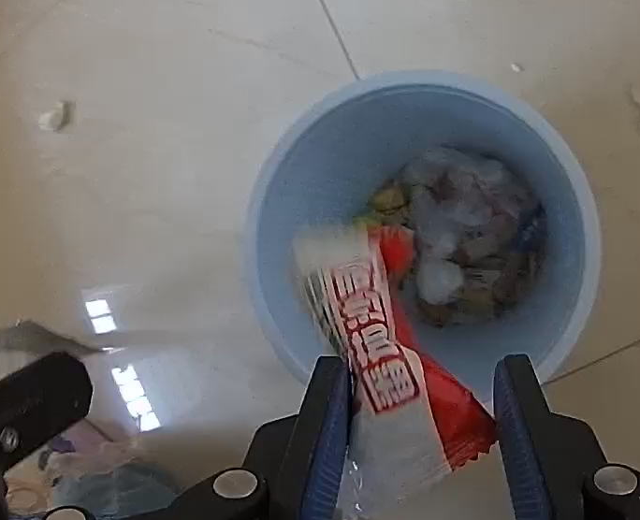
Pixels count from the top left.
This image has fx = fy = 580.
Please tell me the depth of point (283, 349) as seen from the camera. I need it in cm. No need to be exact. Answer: 40
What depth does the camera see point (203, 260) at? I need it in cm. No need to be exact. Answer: 69
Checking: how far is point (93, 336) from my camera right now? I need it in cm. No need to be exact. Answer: 77
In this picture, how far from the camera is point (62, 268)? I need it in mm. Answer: 779
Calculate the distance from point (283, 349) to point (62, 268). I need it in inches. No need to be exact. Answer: 20
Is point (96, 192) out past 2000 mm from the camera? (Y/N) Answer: N
